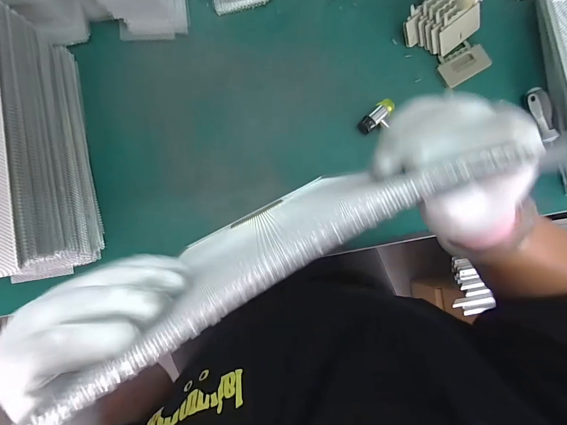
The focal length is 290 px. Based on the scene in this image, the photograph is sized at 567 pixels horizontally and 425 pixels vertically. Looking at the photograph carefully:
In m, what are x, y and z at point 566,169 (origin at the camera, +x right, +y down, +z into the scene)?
(0.449, -0.068, 0.471)

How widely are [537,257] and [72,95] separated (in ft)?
2.121

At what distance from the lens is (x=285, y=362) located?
259mm

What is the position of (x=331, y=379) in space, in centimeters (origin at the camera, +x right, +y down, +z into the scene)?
(4.0, 13.9, 24.1)

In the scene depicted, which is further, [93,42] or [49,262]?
[93,42]

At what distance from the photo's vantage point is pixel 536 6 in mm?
498

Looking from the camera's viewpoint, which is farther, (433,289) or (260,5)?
(433,289)

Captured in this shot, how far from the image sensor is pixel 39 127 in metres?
0.380

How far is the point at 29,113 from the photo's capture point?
1.209 feet

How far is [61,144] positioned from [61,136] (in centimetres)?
1.4

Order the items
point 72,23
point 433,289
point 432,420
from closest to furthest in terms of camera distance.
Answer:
point 432,420 → point 72,23 → point 433,289

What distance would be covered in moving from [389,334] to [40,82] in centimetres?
54.5

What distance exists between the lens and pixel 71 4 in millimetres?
433

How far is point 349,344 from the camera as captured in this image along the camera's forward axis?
0.866 feet

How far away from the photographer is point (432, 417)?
20.4 cm

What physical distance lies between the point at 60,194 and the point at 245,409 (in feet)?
1.218

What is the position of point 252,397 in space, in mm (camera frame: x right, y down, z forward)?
(-26, 152, 235)

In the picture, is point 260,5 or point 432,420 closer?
point 432,420

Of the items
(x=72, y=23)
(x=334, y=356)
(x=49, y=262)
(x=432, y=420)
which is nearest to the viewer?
(x=432, y=420)

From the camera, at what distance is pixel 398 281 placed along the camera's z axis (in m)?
1.163

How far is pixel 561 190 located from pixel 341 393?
51.3 centimetres

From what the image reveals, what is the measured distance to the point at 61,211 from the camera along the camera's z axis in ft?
1.266

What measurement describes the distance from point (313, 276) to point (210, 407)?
0.175 m
